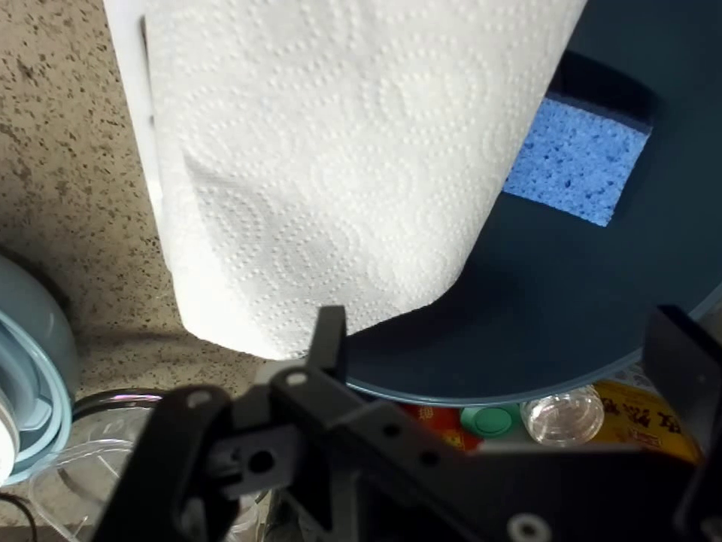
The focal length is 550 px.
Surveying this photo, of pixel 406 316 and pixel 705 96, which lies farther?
pixel 406 316

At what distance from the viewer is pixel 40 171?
1.331 ft

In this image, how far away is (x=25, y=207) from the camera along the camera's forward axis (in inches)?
16.59

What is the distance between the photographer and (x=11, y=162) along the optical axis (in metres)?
0.403

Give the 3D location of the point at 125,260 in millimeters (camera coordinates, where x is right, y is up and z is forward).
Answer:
(-183, 8, 442)

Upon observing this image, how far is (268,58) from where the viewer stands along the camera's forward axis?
0.606 ft

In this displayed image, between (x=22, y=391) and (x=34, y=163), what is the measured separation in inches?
6.20

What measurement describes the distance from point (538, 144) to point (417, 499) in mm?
271

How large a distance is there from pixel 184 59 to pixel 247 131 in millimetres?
31

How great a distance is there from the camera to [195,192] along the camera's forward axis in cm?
22.4

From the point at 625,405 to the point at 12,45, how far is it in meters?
0.475

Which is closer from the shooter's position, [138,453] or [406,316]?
[138,453]

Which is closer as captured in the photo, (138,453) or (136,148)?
(138,453)

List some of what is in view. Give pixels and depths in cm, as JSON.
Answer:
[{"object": "counter", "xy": [10, 135], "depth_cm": 39.2}, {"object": "paper towel roll", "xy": [363, 150], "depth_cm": 21.5}, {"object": "blue sponge", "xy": [576, 162], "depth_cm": 31.0}]

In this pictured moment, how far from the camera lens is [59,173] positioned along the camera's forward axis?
0.406 meters

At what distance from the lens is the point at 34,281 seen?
420 millimetres

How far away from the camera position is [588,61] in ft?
1.062

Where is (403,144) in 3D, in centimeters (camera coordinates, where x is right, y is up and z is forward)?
(1.7, 5.0, 21.6)
